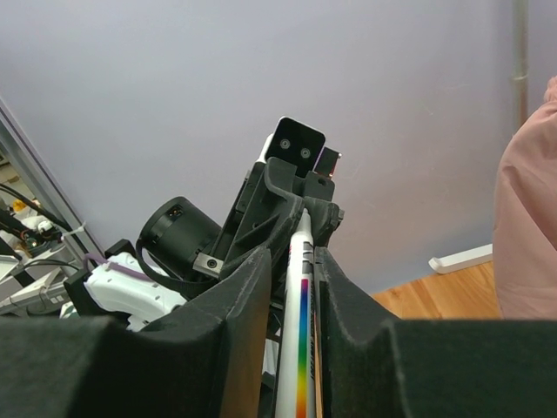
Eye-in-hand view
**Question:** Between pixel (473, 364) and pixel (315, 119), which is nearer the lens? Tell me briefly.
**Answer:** Pixel (473, 364) sits closer.

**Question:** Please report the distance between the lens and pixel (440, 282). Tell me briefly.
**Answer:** Depth: 728 millimeters.

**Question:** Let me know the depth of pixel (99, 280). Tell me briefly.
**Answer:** About 465 millimeters from the camera.

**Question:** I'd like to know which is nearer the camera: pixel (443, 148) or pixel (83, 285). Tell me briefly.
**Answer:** Pixel (83, 285) is closer.

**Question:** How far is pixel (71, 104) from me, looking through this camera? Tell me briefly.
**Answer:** Estimated at 604 millimeters.

